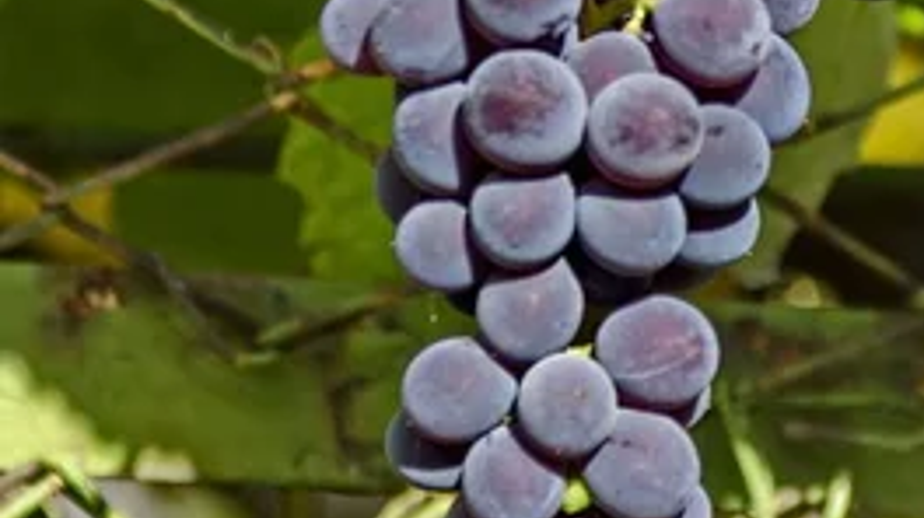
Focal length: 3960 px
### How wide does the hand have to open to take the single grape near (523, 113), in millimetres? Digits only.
16

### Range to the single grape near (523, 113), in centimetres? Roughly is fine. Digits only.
52

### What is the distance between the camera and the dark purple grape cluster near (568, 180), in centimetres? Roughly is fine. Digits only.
53

